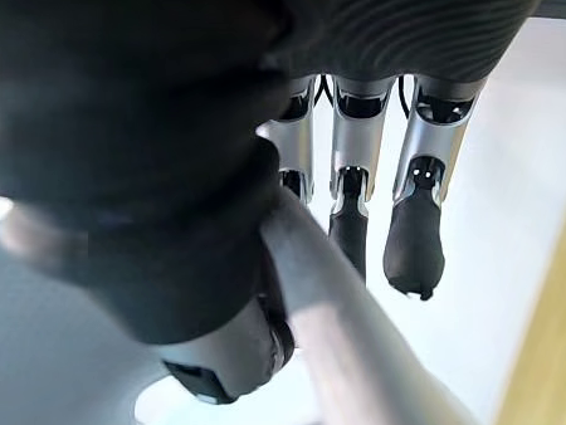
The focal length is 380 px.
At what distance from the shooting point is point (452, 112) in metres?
0.110

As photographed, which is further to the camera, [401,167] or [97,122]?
[401,167]

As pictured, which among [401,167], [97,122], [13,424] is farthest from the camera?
[401,167]

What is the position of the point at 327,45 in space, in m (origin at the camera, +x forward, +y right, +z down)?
(0.068, 0.008, -0.030)

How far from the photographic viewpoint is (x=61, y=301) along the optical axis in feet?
0.291

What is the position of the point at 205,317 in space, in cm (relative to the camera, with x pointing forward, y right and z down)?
(6.6, -1.3, 1.8)

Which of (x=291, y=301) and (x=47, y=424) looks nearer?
(x=291, y=301)

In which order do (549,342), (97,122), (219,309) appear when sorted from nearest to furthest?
(97,122)
(219,309)
(549,342)

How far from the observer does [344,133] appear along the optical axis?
131mm

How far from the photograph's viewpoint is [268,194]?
2.69 inches

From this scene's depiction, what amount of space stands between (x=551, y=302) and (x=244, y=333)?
278 mm

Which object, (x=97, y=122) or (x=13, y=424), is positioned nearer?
(x=97, y=122)

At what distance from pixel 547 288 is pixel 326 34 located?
11.10 inches

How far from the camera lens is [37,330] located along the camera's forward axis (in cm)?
9.4

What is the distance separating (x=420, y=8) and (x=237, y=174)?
39mm

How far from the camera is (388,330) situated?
6.2 centimetres

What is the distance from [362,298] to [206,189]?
3.2 cm

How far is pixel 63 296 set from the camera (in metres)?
0.085

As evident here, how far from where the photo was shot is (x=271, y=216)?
73 mm

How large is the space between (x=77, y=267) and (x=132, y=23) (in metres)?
0.034

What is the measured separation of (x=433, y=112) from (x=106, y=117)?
0.096 metres

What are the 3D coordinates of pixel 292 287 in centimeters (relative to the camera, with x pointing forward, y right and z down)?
(6.6, 0.2, 1.3)

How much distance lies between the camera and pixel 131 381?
0.105m
